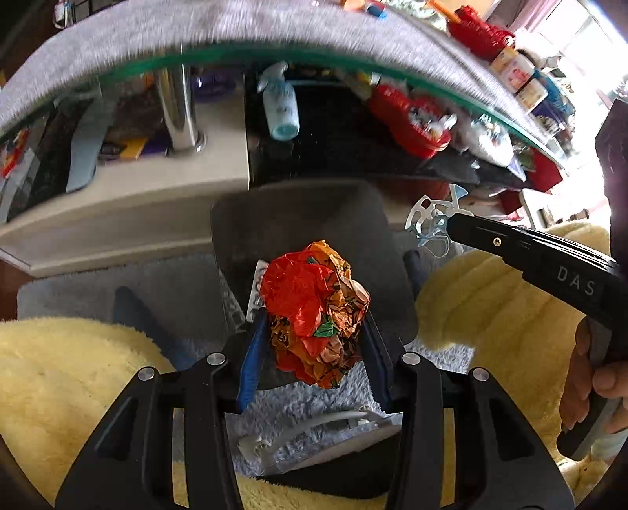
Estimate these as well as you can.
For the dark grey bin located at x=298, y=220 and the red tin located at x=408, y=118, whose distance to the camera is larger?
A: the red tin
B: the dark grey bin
A
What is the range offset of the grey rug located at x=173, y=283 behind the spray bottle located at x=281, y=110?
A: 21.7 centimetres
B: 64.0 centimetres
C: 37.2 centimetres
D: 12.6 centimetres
D
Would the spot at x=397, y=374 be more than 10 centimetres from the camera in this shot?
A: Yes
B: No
B
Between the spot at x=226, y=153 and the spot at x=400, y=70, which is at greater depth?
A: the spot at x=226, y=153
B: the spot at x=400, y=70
A
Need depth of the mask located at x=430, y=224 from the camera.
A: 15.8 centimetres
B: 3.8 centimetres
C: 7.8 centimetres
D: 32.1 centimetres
A
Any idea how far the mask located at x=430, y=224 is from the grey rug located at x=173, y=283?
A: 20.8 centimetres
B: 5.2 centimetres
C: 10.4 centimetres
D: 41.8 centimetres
D
